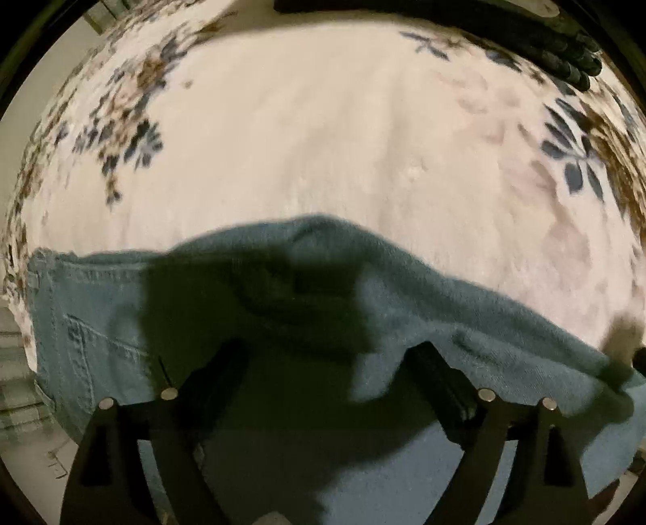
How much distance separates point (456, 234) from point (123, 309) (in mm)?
232

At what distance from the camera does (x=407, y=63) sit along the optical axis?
143mm

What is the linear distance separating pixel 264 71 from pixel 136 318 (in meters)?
0.21

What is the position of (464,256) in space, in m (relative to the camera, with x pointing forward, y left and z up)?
(0.138, -0.085, 0.009)

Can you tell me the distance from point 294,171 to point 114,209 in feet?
0.56

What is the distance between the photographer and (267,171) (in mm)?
151

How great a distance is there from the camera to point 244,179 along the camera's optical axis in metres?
0.15

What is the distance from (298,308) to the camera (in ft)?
0.40

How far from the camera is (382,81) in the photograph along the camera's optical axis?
0.471ft

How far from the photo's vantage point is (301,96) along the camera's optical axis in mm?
149

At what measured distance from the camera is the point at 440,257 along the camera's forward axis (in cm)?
14.0

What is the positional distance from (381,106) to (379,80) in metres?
0.03

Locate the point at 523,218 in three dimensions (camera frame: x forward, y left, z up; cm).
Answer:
(12.8, -13.3, 3.6)

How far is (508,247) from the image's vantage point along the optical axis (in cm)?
13.1
